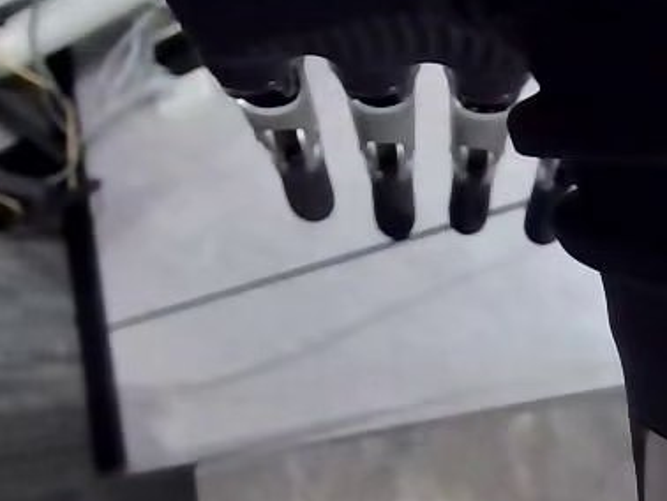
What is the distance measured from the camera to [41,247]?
921 mm

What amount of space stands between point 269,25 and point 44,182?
95.4cm

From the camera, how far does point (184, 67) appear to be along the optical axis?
887mm

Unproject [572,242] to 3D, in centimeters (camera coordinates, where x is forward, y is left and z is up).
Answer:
(6.9, -3.2, 0.1)

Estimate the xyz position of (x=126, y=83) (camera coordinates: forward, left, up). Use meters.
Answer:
(0.949, 0.305, 0.245)

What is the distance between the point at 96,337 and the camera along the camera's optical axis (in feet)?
2.95

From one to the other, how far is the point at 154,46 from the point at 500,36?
3.017 feet

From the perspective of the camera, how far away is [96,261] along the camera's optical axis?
93.4 centimetres

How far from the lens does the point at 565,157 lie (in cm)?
6.6

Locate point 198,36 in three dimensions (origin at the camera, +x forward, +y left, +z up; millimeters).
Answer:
(92, 19, 31)

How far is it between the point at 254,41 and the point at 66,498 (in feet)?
0.50

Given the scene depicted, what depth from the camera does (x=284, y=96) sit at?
0.13m

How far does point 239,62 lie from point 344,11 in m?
0.02

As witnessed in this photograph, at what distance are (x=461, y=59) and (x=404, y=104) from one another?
64mm

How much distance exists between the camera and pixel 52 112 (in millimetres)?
997

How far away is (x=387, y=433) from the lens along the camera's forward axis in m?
0.12

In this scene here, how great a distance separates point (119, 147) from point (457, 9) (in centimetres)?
94.5

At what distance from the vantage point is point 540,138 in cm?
6.8
